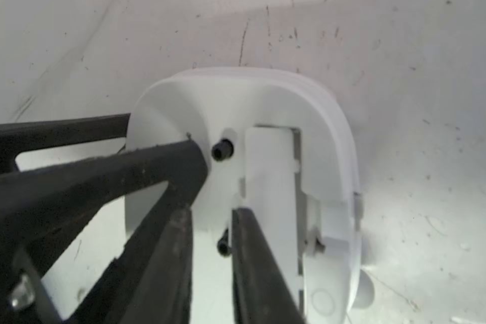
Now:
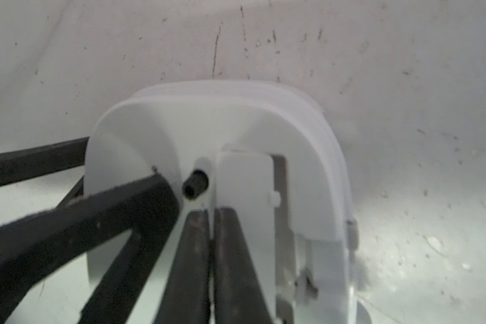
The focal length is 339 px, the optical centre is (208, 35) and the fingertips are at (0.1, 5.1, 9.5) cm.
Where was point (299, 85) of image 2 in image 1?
[316, 76]
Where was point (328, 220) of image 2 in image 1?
[336, 183]
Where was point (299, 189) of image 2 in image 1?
[311, 156]
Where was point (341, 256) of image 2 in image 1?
[347, 222]
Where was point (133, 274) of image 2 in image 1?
[168, 219]
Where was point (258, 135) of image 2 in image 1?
[278, 110]
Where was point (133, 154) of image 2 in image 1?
[168, 124]
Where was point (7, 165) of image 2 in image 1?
[63, 129]
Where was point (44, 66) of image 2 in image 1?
[89, 54]
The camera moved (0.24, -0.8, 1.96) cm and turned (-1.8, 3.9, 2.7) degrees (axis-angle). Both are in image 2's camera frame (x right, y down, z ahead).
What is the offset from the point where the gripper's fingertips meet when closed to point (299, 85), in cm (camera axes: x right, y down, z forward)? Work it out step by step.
In image 1: (316, 76)
Lens distortion: small
Corrected for the turn = (316, 76) rotated by (1.8, -3.9, -2.7) degrees = (292, 60)
Parallax in y = 60 - 85 = -25 px
Pixels from centre = 60 - 35 = 25 px
Depth = (focal length * move down - pixels from centre * move ahead) / parallax = (339 * (-0.8) - 25 * 1.96) / (-25) = (-271.2 - 49) / (-25) = -320.2 / (-25) = 12.8 cm
Right of the camera: about 3.4 cm
Down from the camera: about 1.7 cm
Offset = (right, down, depth) - fingertips = (3.4, 1.7, 12.8) - (0.1, 5.1, 9.5) = (3.3, -3.4, 3.3) cm
Is that point where the fingertips would close? no
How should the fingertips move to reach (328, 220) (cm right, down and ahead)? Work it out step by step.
In image 1: (336, 183)
Lens distortion: small
Corrected for the turn = (336, 183) rotated by (1.8, -3.9, -2.7) degrees = (315, 162)
Parallax in y = 162 - 220 = -58 px
Pixels from centre = 162 - 35 = 127 px
Depth = (focal length * move down - pixels from centre * move ahead) / parallax = (339 * (-0.8) - 127 * 1.96) / (-58) = (-271.2 - 248.92) / (-58) = -520.12 / (-58) = 9.0 cm
Right of the camera: about 3.2 cm
Down from the camera: about 4.6 cm
Offset = (right, down, depth) - fingertips = (3.2, 4.6, 9.0) - (0.1, 5.1, 9.5) = (3.1, -0.5, -0.5) cm
Is that point where the fingertips would close? maybe
